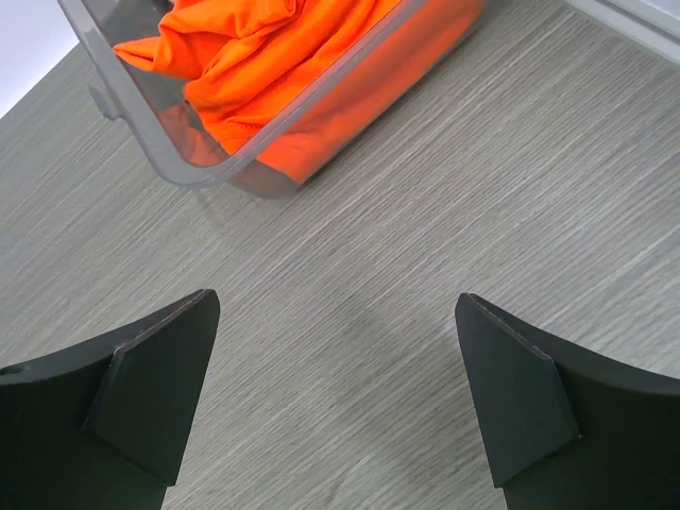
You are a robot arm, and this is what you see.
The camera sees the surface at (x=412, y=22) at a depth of 21.7 cm.
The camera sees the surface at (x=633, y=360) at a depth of 19.5 cm.
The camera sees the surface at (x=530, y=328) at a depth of 10.7 cm.
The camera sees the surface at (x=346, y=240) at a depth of 27.2 cm.
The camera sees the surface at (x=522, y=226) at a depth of 23.3 cm.
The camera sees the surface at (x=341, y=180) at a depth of 28.9 cm.
